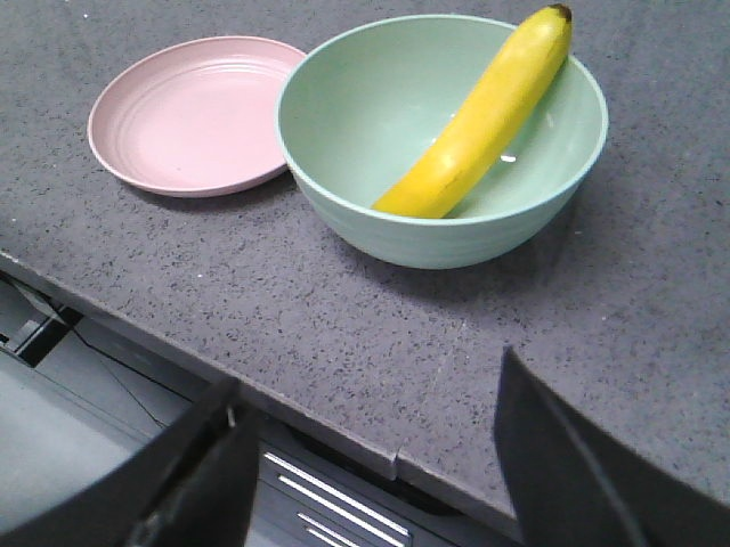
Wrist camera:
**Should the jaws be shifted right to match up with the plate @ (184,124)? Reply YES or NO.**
NO

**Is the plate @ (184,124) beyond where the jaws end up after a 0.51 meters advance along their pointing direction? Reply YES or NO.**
NO

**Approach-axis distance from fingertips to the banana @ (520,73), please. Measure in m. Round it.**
0.27 meters

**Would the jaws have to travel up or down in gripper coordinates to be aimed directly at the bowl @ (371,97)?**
up

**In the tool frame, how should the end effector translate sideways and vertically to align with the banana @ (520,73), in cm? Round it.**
9 centimeters to the right; 6 centimeters up

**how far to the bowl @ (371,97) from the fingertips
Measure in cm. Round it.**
34 centimeters

